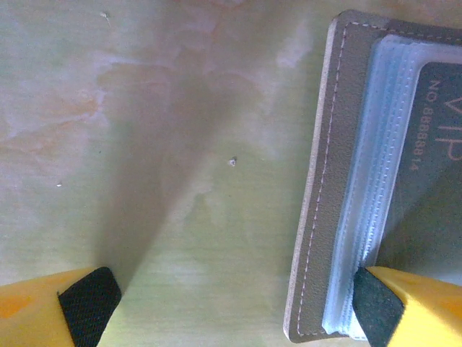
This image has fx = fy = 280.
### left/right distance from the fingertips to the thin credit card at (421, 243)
5.7cm right

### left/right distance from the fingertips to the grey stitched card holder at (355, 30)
3.6cm right

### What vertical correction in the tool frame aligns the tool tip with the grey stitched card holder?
6.9cm up

